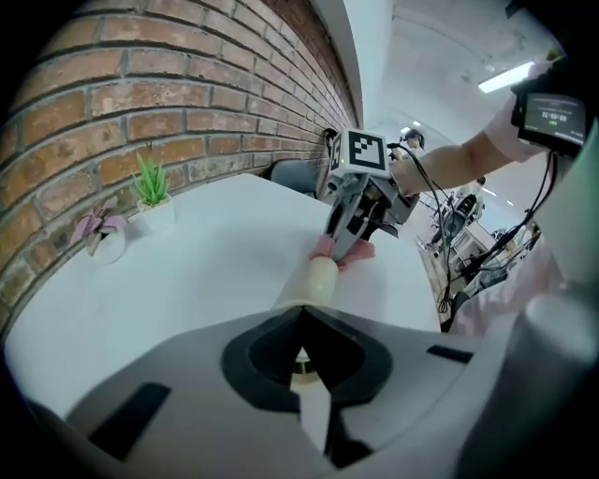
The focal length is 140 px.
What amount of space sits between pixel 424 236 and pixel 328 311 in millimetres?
3548

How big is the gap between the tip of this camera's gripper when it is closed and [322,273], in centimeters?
5.9

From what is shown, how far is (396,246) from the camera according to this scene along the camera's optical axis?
1.044 feet

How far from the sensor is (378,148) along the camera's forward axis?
156 millimetres

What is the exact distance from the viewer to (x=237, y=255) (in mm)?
188

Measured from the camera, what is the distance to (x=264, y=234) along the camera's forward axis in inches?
9.28

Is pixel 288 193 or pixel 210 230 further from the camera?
pixel 288 193

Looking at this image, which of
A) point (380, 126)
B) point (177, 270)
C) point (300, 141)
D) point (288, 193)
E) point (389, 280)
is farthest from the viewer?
point (380, 126)

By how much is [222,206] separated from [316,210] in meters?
0.218

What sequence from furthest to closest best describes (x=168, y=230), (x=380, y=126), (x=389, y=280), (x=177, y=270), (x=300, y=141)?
(x=380, y=126) → (x=300, y=141) → (x=389, y=280) → (x=168, y=230) → (x=177, y=270)

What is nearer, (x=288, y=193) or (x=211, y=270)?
(x=211, y=270)

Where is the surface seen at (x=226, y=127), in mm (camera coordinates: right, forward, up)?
(-190, 286, 287)

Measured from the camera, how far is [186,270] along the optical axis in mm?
148

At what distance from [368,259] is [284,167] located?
0.487 meters

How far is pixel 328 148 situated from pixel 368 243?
0.933 meters

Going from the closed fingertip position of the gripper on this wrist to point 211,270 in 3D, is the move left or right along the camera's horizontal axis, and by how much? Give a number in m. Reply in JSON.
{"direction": "left", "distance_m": 0.120}

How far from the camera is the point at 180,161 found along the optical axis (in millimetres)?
228

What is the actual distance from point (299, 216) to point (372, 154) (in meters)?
0.187

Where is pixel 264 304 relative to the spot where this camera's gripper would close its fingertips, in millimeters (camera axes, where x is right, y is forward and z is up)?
(-48, 38, -22)

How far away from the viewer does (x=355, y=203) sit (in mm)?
176

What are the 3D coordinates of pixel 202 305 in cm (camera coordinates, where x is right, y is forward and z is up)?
(-10.5, 12.6, -7.3)

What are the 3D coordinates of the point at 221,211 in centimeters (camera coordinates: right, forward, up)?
(-15.4, 25.2, 5.1)

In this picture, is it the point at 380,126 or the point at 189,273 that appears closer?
the point at 189,273

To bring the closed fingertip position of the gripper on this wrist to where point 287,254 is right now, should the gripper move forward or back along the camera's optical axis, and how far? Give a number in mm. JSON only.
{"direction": "forward", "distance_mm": 104}

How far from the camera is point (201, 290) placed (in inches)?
5.40

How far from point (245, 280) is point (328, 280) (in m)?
0.102

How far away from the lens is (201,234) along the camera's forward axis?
198mm
